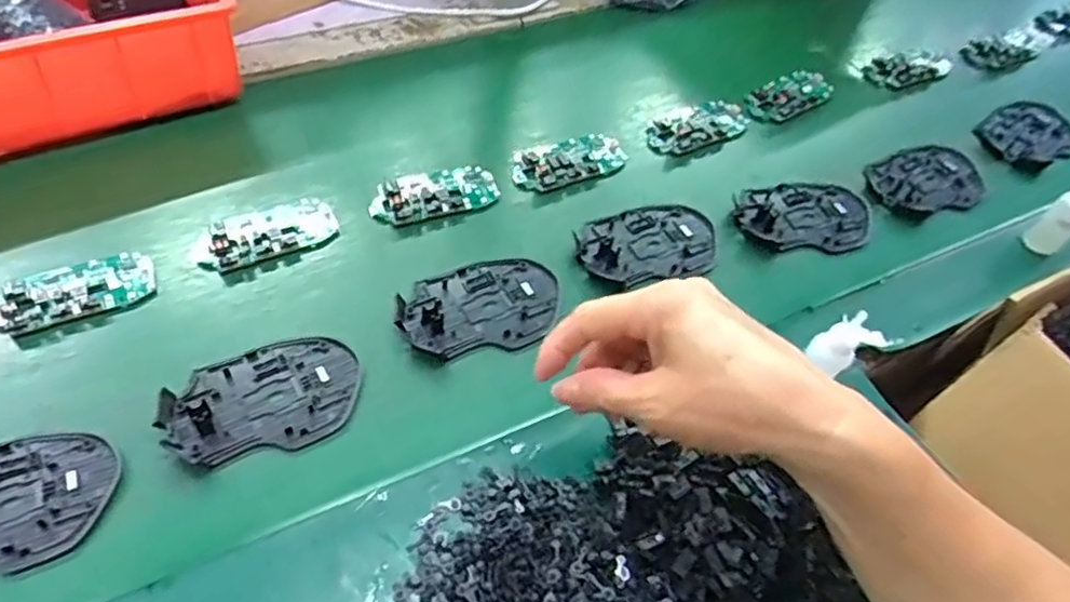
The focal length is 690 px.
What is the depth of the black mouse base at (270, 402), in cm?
41.1
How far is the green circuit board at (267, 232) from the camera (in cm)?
49.6
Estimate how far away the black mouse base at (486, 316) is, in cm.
46.6
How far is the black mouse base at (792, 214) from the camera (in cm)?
54.7
